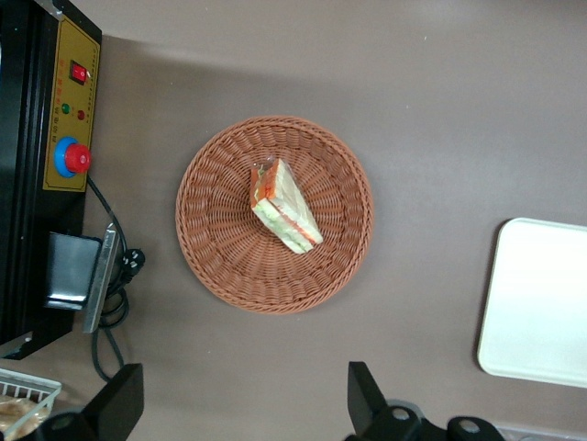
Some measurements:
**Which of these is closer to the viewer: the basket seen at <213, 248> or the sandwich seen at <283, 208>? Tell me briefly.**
The sandwich is closest.

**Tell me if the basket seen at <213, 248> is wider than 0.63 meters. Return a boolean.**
false

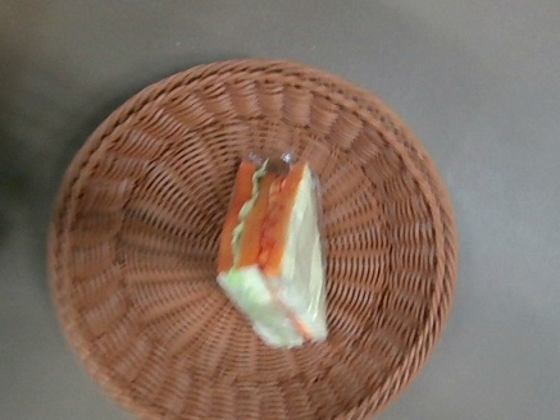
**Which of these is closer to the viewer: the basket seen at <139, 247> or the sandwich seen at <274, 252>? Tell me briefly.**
The sandwich is closest.

